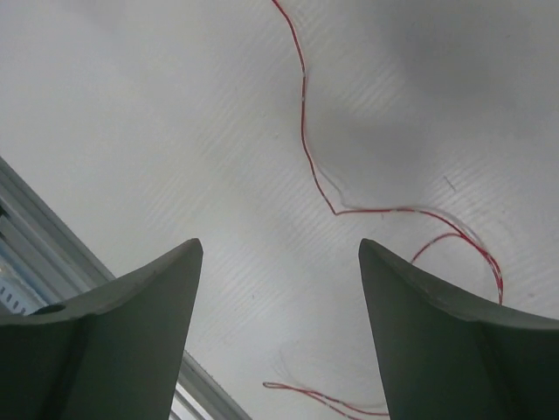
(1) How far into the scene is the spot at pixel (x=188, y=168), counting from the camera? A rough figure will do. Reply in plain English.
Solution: Measured from the camera, the spot at pixel (x=188, y=168) is 251 millimeters away.
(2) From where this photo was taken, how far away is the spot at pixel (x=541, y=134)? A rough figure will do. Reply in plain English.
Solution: The distance from the camera to the spot at pixel (x=541, y=134) comes out to 176 millimeters.
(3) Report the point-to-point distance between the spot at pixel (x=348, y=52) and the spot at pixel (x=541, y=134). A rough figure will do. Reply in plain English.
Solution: The spot at pixel (x=348, y=52) and the spot at pixel (x=541, y=134) sit about 111 millimeters from each other.
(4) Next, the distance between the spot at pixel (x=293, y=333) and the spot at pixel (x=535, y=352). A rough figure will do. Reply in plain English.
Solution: Measured point to point, the spot at pixel (x=293, y=333) and the spot at pixel (x=535, y=352) are 233 millimeters apart.
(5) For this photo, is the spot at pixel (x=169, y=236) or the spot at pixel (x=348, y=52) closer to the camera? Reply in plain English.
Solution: Of the spot at pixel (x=169, y=236) and the spot at pixel (x=348, y=52), the shallower in depth is the spot at pixel (x=348, y=52).
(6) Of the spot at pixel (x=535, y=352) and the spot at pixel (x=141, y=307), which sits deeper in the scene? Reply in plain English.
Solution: Depth comparison of the spot at pixel (x=535, y=352) and the spot at pixel (x=141, y=307): the farther is the spot at pixel (x=141, y=307).
